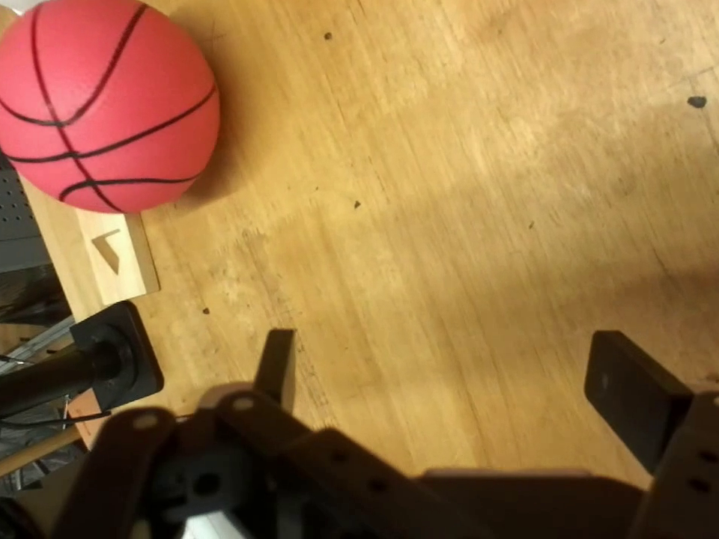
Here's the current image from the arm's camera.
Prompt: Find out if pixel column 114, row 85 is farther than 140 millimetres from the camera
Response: Yes.

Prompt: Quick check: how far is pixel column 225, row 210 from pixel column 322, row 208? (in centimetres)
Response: 7.5 centimetres.

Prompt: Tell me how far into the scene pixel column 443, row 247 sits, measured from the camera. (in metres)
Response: 0.289 metres.

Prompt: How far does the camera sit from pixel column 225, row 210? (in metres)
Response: 0.356 metres.

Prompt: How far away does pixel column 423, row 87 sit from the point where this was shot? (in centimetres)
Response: 28.0 centimetres.

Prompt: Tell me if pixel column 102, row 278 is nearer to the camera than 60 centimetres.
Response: Yes.

